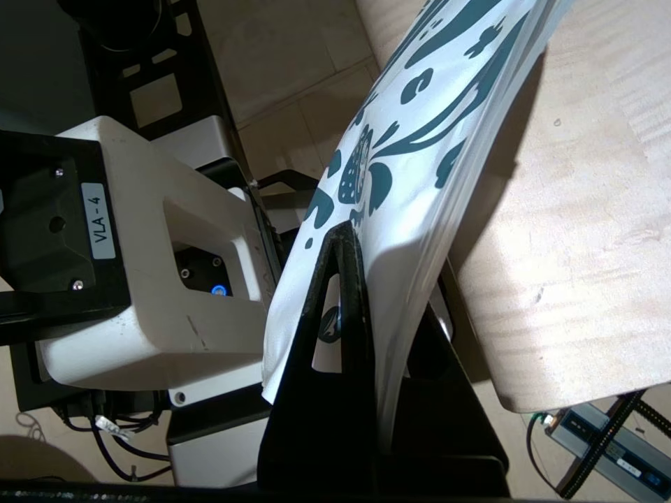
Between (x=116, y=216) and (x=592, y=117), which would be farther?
(x=592, y=117)

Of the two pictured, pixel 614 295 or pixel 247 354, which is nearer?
pixel 614 295

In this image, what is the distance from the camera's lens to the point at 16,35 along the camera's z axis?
818mm

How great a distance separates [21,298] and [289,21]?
1298 mm

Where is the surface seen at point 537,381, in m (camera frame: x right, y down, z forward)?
(0.125, 0.081, 0.285)

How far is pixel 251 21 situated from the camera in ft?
4.33

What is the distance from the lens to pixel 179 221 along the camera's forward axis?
0.32 metres

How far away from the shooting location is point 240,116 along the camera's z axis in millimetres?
1284

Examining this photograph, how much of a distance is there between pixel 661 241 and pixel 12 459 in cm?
167.8

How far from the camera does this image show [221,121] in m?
0.48

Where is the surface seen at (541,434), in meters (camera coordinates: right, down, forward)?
(0.428, 0.385, 0.958)

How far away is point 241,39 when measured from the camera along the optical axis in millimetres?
1321

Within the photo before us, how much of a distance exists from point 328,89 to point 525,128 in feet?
3.23

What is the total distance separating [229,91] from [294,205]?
1.960 ft

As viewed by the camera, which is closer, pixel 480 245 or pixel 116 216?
pixel 116 216

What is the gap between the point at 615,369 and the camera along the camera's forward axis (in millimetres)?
273

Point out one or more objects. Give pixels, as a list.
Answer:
- bag (430, 140)

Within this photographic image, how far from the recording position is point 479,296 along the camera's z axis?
308 millimetres
